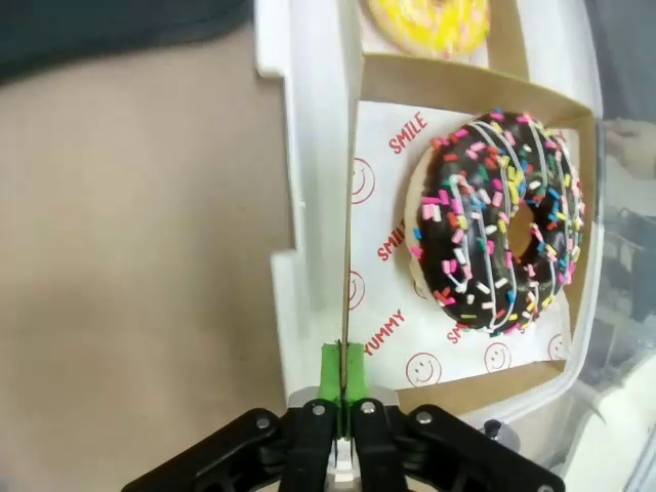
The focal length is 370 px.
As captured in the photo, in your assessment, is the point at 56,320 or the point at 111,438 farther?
the point at 111,438

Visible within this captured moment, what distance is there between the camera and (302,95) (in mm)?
204

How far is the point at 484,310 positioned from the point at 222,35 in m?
0.21

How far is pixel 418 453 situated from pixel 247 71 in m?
0.21

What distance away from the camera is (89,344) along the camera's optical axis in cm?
20.4

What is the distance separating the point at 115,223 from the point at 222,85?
0.10 meters

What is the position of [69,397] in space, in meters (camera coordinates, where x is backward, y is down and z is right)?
(-0.204, 0.102, -0.185)

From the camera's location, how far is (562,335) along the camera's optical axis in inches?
6.06

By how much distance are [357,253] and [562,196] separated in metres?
0.08

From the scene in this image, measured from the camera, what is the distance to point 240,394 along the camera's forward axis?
23.8cm

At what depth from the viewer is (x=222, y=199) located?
0.21m

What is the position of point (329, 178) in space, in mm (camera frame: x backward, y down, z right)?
(-220, -45, 1)

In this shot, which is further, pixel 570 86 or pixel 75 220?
pixel 570 86

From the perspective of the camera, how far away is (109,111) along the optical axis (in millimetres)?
183

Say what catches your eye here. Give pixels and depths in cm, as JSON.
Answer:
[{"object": "donut", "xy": [502, 220], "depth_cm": 11.2}]

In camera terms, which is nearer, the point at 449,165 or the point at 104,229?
the point at 449,165

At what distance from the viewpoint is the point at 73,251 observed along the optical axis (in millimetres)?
192

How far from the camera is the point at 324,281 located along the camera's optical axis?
231 millimetres
